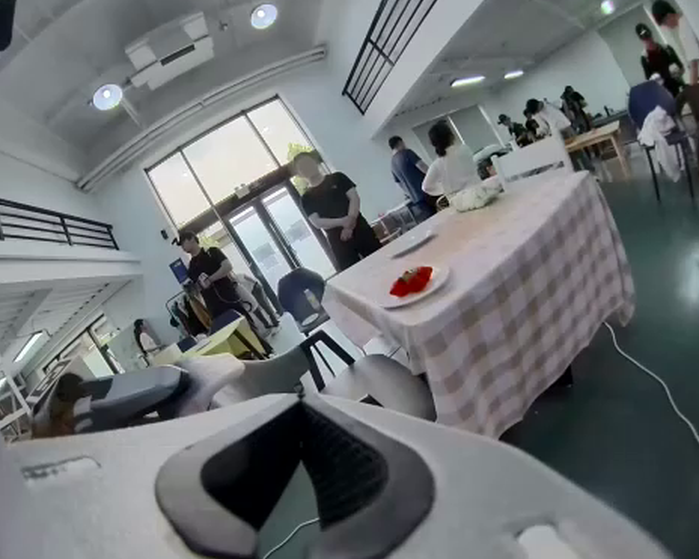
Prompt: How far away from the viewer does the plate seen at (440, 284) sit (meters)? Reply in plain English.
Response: In this image, the depth of the plate seen at (440, 284) is roughly 0.4m.

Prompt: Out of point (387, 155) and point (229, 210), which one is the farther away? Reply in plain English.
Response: Out of point (387, 155) and point (229, 210), the one further from the camera is point (387, 155).

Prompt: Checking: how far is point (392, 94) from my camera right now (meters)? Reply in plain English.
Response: The scene depth at point (392, 94) is 3.6m.

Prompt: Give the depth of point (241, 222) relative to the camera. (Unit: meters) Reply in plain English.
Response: The camera is separated from point (241, 222) by 4.2m.

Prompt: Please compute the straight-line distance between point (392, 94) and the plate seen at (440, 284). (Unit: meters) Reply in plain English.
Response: A string stretched from point (392, 94) to the plate seen at (440, 284) would measure 4.7m.

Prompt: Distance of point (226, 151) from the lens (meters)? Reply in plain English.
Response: Point (226, 151) sits 4.0m from the camera.

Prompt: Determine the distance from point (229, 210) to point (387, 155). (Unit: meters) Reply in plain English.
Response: The distance from point (229, 210) to point (387, 155) is 3.6m.

